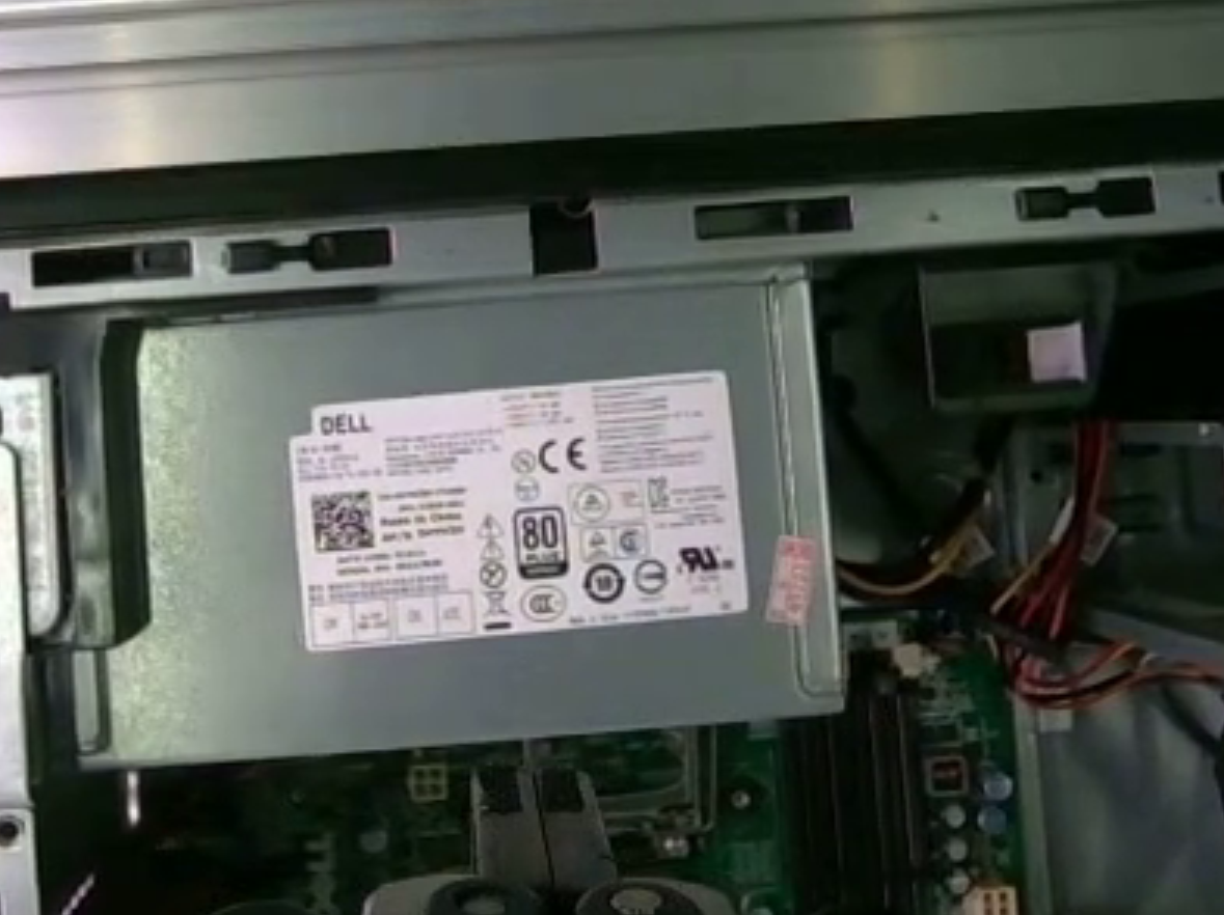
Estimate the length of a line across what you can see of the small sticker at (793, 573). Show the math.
Physical span ~ 1.5 cm
Endpoints: (786, 622), (799, 536)
Span in the image = sqrt((799 - 786)**2 + (622 - 536)**2) = 87 px
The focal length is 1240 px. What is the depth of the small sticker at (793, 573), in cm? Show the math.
Depth = focal length * physical span / span in the image = 1240 * 1.5 / 87 = 21.4 cm
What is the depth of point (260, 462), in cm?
21.4
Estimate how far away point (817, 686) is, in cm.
21.4
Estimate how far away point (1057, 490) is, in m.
0.35
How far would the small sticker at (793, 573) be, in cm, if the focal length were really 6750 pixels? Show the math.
Depth = focal length * physical span / span in the image = 6750 * 1.5 / 87 = 116.4 cm
